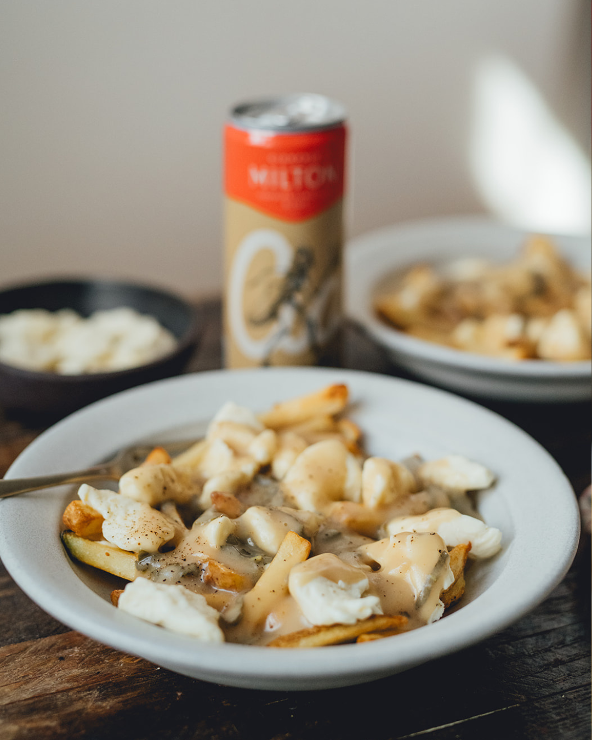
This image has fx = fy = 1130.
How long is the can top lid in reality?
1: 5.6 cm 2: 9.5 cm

1

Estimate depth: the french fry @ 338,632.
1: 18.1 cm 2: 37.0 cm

2

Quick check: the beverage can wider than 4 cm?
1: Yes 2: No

1

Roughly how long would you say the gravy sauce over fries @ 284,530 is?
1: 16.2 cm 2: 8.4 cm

1

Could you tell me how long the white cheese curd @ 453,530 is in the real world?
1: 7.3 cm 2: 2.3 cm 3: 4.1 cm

3

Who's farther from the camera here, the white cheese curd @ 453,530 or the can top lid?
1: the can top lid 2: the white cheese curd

1

